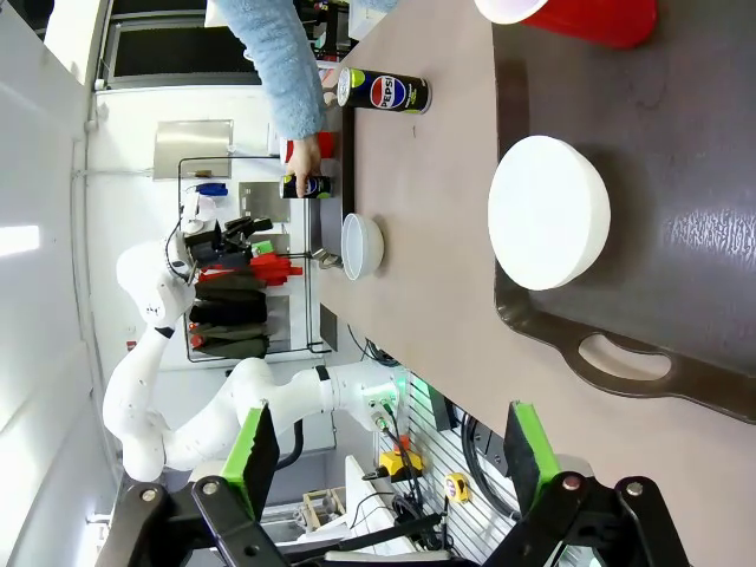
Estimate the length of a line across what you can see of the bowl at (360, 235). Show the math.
Actual span ~ 9.9 cm
Edges: (362, 216), (362, 278)
Span in the image = 278 - 216 = 62 px
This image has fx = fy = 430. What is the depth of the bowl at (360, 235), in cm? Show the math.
Depth = focal length * actual span / span in the image = 430 * 9.9 / 62 = 68.7 cm
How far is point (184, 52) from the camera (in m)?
3.585
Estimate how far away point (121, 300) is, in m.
3.700
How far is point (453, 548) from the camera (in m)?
0.820
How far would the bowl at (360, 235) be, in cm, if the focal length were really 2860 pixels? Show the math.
Depth = focal length * actual span / span in the image = 2860 * 9.9 / 62 = 456.7 cm
